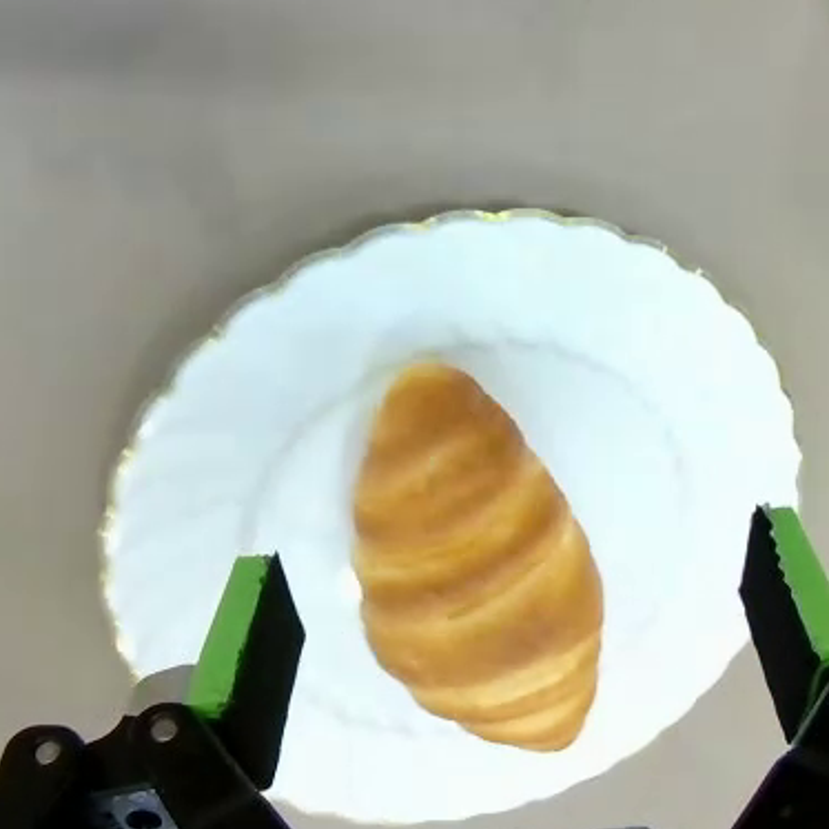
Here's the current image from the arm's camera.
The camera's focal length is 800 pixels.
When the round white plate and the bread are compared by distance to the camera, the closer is the bread.
